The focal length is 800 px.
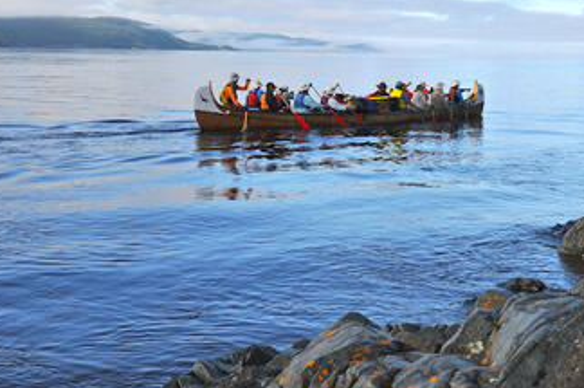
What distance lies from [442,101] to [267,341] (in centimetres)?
4291

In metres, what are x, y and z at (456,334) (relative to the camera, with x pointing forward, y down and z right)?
(7.48, 1.34, 1.57)

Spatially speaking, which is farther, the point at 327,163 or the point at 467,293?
the point at 327,163

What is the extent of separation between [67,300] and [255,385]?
8325mm

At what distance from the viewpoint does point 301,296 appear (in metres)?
16.2

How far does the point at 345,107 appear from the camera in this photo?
1933 inches

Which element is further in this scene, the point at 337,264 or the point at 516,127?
the point at 516,127

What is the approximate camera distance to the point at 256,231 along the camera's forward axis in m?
22.4

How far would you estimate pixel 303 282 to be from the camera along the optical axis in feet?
56.6

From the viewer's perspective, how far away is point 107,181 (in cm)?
3116

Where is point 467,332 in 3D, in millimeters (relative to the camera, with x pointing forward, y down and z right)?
(7304, 1297, 1634)

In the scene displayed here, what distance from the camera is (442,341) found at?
8.14 meters

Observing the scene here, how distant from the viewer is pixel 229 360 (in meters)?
12.1

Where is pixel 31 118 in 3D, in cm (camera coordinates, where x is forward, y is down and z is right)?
(5370, -474, -1603)

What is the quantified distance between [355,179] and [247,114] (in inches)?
639

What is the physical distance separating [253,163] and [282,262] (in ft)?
58.6

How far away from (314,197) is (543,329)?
21875 millimetres

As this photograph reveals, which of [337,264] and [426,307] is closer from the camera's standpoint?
[426,307]

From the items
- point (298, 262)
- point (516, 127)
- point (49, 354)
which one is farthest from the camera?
point (516, 127)

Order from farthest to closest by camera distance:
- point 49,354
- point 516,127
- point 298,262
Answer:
point 516,127 → point 298,262 → point 49,354

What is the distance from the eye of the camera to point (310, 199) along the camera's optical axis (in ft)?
90.1

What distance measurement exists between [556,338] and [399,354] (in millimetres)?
1697

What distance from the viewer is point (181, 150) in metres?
40.5
